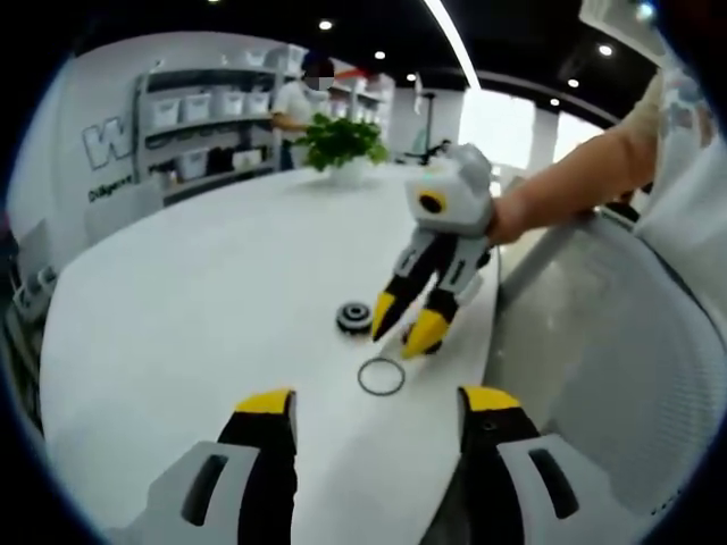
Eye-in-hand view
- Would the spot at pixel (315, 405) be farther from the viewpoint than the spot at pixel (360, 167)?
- no
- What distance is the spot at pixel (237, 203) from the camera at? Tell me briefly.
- 701 mm.
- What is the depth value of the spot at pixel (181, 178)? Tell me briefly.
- 1502 mm or so.
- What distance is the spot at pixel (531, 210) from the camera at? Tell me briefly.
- The spot at pixel (531, 210) sits about 229 mm away.
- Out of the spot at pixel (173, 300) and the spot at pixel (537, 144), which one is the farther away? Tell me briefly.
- The spot at pixel (537, 144) sits farther back.
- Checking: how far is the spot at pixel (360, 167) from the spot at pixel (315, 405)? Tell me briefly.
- approx 874 mm
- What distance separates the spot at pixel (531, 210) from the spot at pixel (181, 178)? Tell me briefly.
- About 2396 mm, straight-line.
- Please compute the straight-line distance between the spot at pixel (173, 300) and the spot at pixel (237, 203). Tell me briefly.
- It comes to 529 mm.
